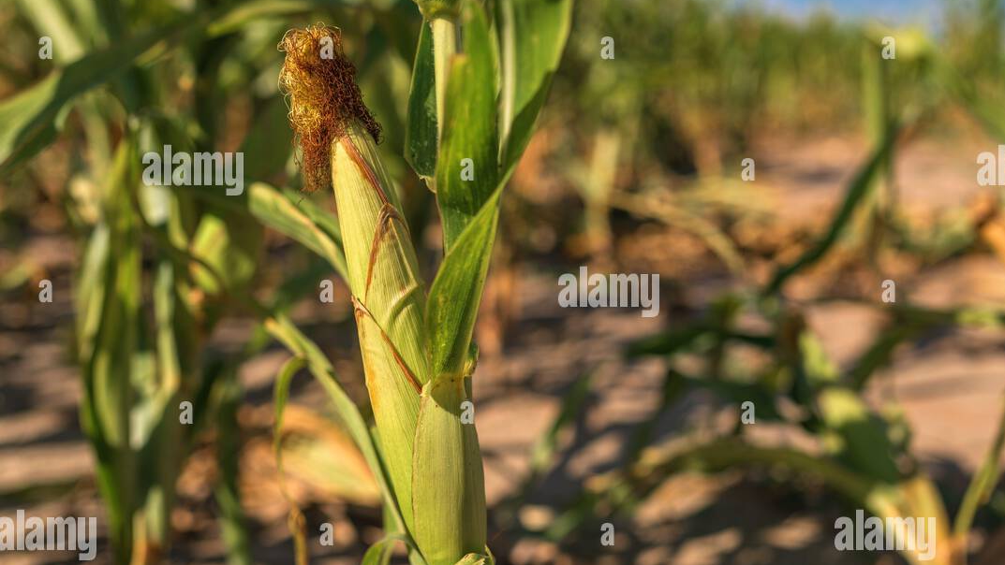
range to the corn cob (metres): 0.542
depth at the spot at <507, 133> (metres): 0.547
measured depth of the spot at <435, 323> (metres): 0.549
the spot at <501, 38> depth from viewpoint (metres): 0.542
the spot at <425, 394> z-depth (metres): 0.553
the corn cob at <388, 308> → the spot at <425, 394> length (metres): 0.042
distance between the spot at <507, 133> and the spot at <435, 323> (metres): 0.088
